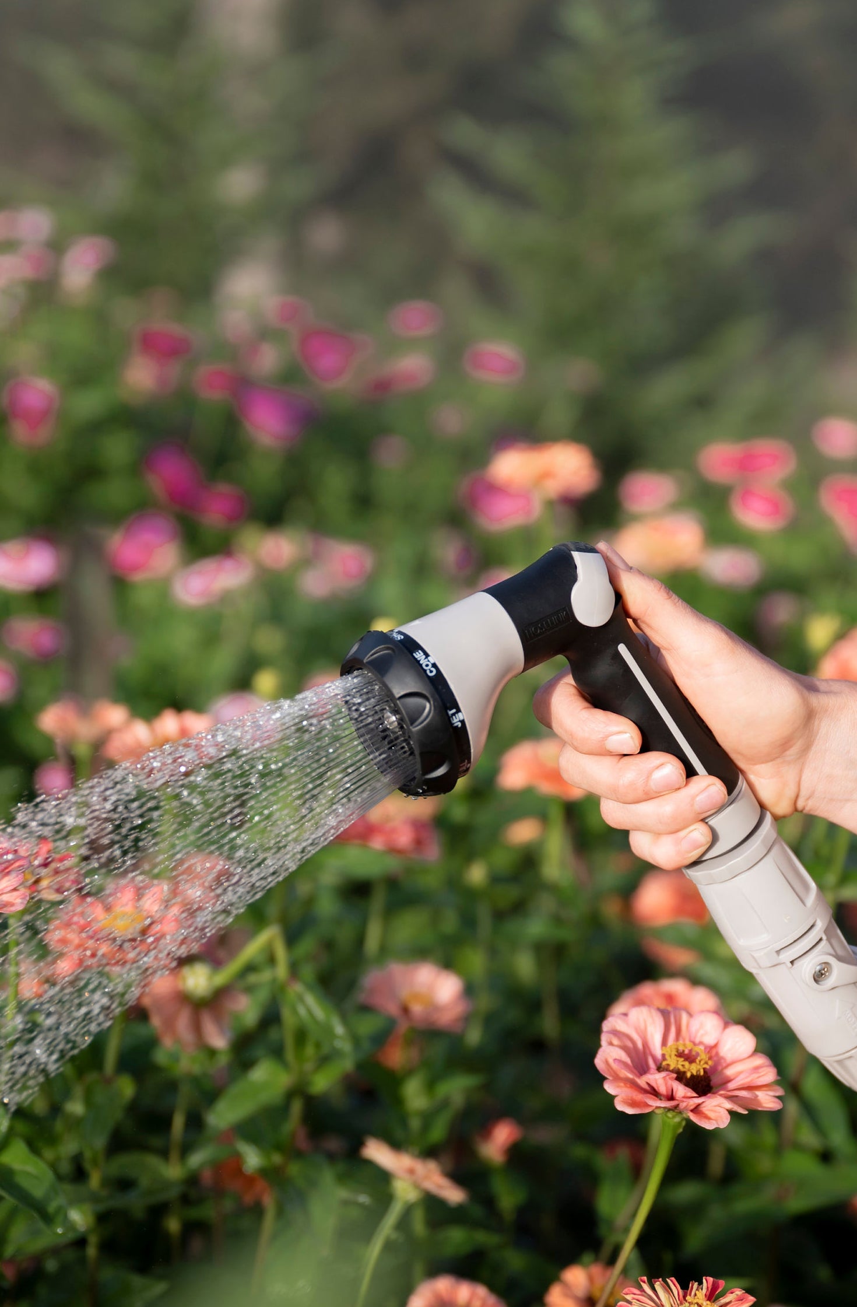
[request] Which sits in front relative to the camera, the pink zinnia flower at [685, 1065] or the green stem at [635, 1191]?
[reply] The pink zinnia flower is nearer the lens.
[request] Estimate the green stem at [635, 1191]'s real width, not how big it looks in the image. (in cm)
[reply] About 0.6cm across.
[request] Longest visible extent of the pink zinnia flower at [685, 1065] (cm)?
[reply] 7.5cm or so.
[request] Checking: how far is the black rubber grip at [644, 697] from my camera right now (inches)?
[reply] Close to 29.0in.
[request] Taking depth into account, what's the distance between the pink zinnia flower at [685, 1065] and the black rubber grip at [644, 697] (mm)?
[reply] 160mm or so.
